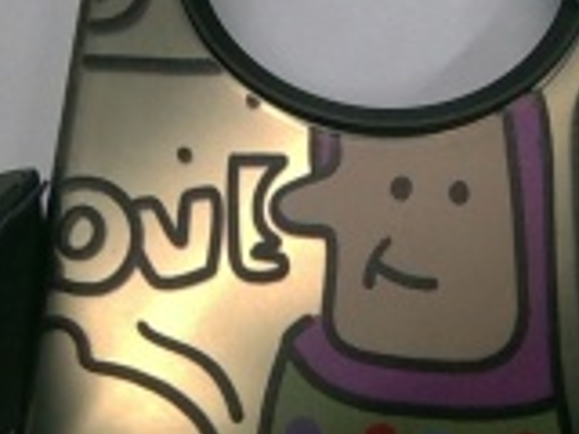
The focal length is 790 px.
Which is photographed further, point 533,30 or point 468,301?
point 533,30

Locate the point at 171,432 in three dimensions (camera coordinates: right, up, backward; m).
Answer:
(-0.012, -0.022, -0.081)

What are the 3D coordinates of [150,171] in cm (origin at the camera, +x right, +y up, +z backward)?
(-1.6, 0.5, -8.9)

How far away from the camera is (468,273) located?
8.5cm

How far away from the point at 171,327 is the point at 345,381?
19 millimetres

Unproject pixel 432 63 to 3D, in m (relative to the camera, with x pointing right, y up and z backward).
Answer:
(0.020, 0.022, -0.112)

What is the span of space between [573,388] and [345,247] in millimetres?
27

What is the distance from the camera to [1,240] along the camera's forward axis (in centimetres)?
7.8

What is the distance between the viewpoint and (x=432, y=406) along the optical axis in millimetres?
81

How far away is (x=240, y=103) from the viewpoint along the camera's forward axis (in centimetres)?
9.0

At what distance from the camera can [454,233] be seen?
0.086 meters

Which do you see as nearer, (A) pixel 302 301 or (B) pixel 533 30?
(A) pixel 302 301

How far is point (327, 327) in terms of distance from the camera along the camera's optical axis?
0.275 feet

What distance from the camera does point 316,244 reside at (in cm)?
8.6

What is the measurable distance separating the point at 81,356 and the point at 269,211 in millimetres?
25

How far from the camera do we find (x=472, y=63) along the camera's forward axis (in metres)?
0.111

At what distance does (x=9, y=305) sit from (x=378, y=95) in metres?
0.057

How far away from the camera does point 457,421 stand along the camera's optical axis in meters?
0.081

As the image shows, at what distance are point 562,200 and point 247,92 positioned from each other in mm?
37

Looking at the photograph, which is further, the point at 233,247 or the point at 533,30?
the point at 533,30
